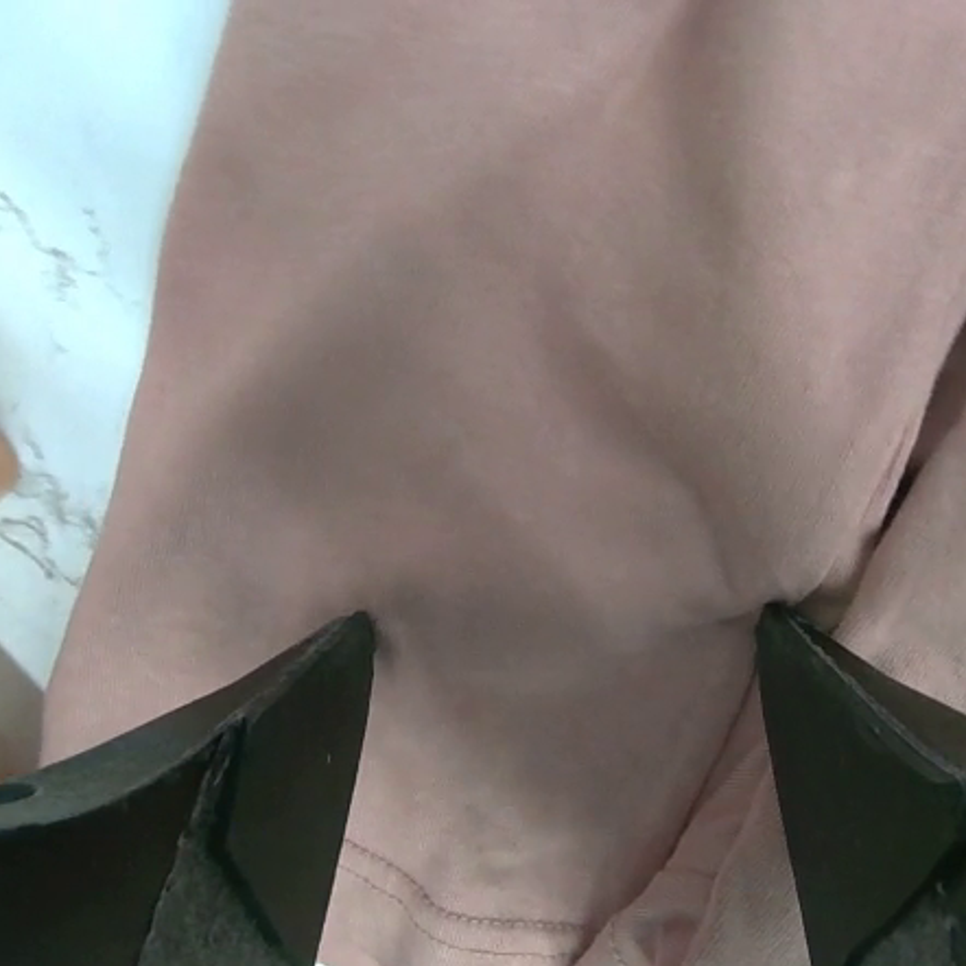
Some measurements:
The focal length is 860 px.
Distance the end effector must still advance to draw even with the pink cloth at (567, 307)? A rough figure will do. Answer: 4 centimetres
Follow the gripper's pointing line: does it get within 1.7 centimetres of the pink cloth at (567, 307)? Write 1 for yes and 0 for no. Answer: 0
